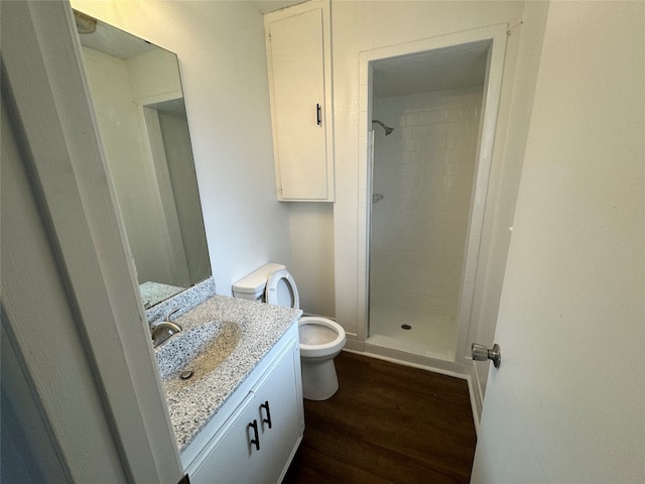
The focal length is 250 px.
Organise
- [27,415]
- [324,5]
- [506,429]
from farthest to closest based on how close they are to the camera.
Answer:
[324,5] → [506,429] → [27,415]

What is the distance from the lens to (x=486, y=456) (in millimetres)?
770

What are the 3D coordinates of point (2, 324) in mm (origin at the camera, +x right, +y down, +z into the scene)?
(-278, 71, 215)

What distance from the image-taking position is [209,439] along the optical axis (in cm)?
73

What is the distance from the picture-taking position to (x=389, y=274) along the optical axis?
2.71 meters

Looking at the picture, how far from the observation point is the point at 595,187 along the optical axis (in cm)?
37

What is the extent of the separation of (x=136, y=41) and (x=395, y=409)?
7.37ft

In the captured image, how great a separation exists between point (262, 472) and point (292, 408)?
255mm

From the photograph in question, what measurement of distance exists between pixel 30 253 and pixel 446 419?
1.91 m

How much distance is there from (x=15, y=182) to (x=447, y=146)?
2.53 m

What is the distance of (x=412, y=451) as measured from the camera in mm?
1308

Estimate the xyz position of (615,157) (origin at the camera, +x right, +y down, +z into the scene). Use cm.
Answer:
(40, -11, 33)

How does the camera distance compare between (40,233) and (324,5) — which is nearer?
(40,233)

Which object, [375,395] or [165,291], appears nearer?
[165,291]

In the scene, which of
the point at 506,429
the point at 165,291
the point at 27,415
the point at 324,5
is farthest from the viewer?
the point at 324,5

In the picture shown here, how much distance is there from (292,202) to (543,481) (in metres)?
1.90

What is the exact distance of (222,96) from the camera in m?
1.36

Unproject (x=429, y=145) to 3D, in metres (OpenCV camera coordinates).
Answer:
(0.97, -0.87, 2.25)

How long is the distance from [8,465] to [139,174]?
103cm

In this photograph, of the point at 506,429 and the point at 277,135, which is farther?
the point at 277,135

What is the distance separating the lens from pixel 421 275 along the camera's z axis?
2.57 metres

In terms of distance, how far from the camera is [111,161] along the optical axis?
0.92 meters

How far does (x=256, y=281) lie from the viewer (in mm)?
1550
